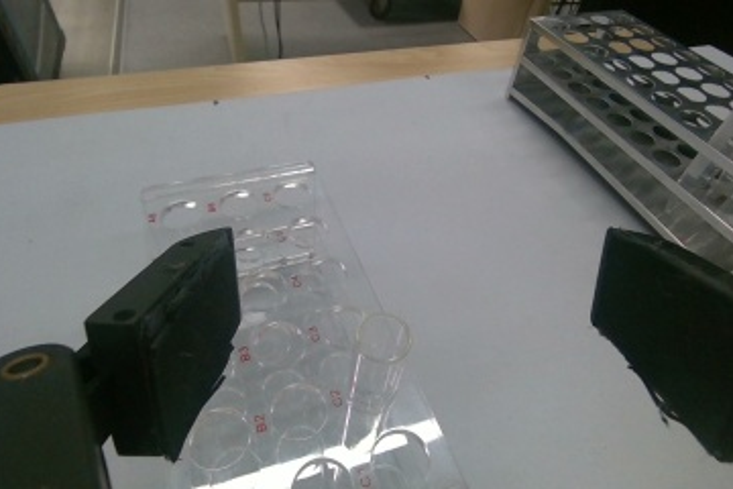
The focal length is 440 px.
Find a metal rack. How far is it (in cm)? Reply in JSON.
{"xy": [624, 90], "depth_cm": 29.9}
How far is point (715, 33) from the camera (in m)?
1.046
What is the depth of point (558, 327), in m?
0.248
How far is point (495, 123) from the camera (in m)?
0.384
